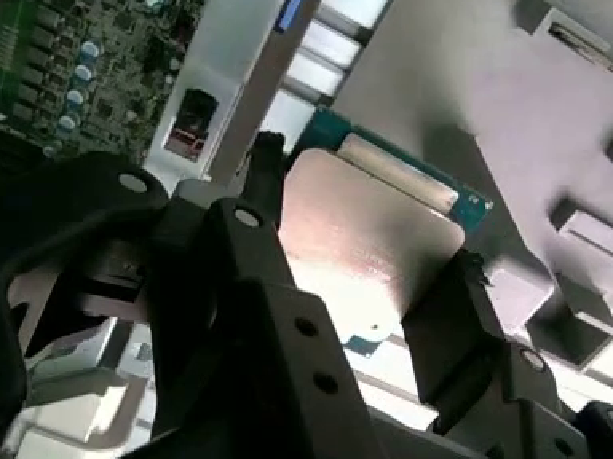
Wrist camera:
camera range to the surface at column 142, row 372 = 24 centimetres.
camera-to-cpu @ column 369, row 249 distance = 14 centimetres.
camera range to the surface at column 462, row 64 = 33 centimetres.
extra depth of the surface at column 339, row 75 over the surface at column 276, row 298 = 25 centimetres.
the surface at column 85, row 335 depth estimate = 10 centimetres.
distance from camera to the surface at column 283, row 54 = 32 centimetres.
